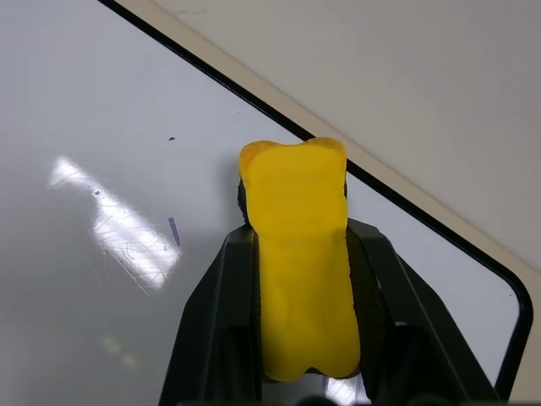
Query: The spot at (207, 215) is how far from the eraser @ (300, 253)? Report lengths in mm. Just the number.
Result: 38
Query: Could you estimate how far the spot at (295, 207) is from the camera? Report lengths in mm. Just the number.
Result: 90
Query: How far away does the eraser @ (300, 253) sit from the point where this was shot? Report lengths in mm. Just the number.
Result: 85
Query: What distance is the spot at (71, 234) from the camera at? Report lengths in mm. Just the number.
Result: 102
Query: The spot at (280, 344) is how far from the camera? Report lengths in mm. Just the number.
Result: 77
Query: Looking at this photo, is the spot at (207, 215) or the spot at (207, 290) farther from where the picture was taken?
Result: spot at (207, 215)
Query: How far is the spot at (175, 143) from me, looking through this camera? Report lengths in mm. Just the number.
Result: 113
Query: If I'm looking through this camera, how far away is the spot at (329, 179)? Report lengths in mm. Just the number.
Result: 96
